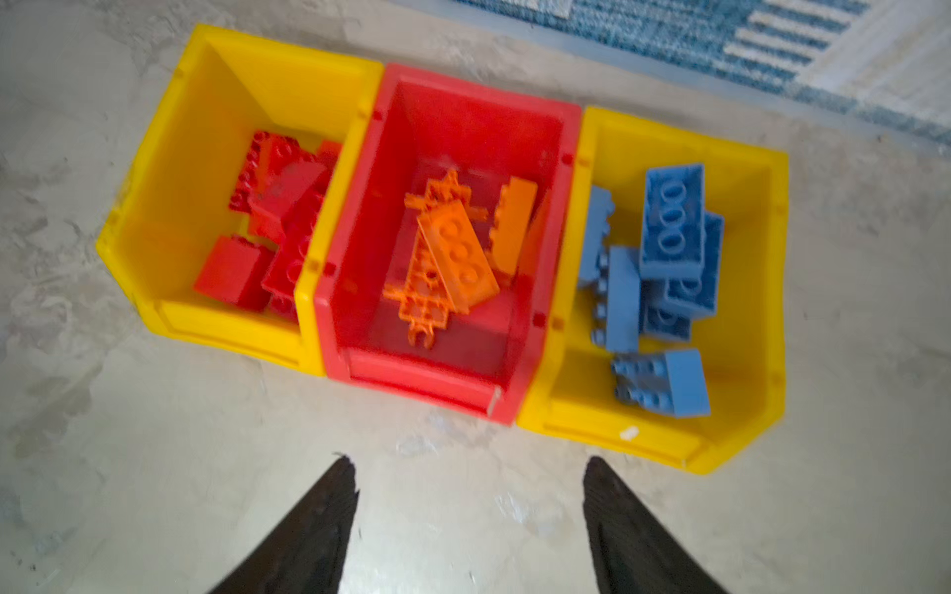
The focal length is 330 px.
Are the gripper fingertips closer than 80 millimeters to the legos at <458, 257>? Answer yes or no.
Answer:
No.
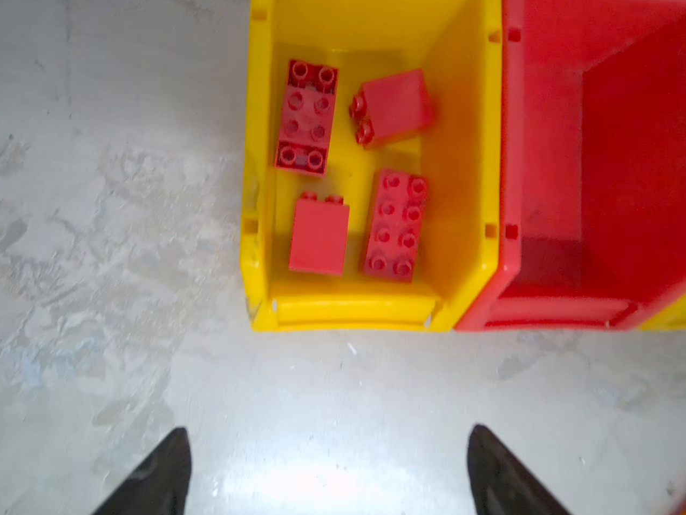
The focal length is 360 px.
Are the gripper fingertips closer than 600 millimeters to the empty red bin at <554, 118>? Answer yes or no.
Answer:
Yes.
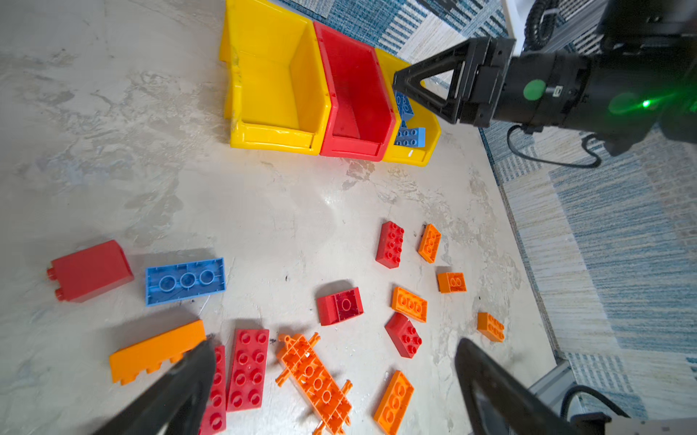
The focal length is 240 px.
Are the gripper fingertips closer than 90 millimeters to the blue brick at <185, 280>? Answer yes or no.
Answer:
No.
